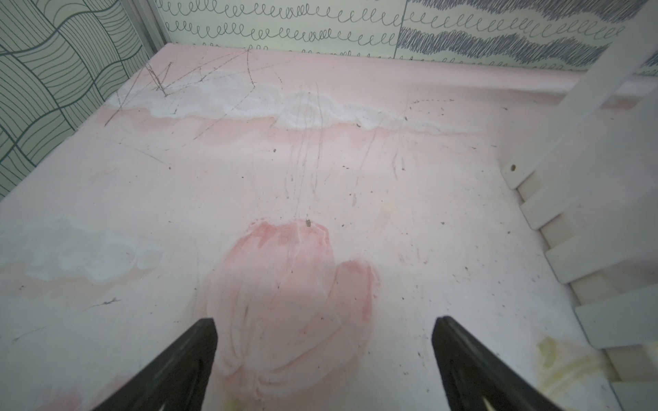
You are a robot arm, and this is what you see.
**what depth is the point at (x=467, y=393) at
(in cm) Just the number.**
7.9

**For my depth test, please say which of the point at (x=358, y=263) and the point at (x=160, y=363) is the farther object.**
point at (x=358, y=263)

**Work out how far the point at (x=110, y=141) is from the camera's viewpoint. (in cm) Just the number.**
23.0

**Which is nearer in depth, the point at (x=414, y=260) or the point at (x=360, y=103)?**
point at (x=414, y=260)

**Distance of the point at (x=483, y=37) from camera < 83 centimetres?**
yes

